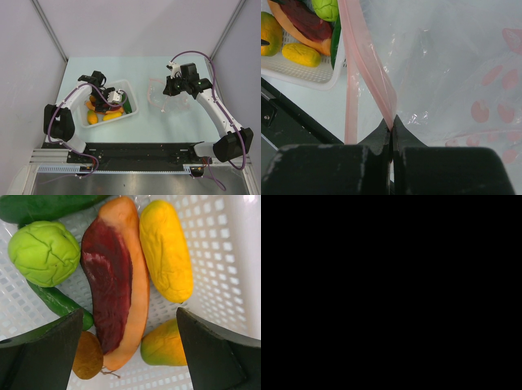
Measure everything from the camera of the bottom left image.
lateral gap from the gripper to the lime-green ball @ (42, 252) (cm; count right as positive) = -8.0
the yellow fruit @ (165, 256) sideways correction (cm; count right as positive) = 3.6
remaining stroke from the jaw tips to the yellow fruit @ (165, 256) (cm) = 4.5
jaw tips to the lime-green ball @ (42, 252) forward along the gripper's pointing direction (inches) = 1.6
